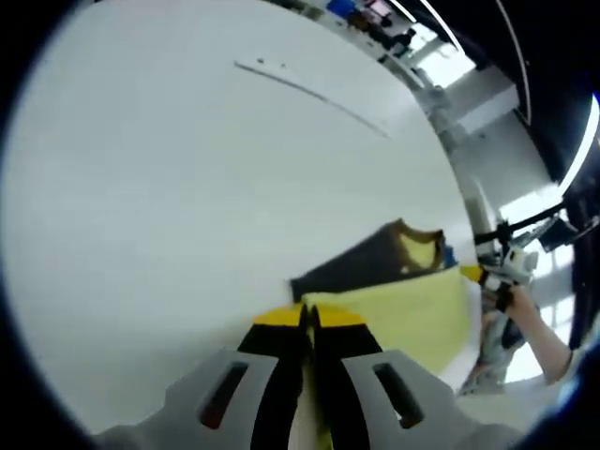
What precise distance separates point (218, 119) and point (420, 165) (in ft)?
1.225

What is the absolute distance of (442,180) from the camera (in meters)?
0.433

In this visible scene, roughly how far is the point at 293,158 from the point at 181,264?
121 millimetres

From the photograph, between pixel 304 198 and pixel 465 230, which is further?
pixel 465 230

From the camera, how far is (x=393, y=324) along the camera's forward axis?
0.480ft

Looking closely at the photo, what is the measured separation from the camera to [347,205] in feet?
0.597

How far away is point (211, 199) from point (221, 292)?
58mm

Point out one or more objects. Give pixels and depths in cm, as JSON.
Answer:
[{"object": "yellow garment", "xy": [407, 314], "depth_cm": 16.0}, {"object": "thin pale strip", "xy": [310, 89], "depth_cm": 22.2}, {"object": "brown-edged collar", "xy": [420, 246], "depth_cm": 23.4}, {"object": "white table", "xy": [169, 187], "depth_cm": 10.2}]

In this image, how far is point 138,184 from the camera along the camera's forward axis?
9.0cm

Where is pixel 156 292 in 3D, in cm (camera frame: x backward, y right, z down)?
(-8.0, -8.3, 3.9)

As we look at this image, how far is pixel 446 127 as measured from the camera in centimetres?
244.4

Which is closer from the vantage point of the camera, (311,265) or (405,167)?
(311,265)

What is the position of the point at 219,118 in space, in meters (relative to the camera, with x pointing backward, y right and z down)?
(-0.137, -0.072, -0.084)

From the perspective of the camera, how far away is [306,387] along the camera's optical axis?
94 millimetres

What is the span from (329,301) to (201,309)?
8.4 cm

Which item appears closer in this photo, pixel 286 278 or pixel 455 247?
pixel 286 278

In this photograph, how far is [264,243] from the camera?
127mm

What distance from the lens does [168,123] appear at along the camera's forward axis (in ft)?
0.361
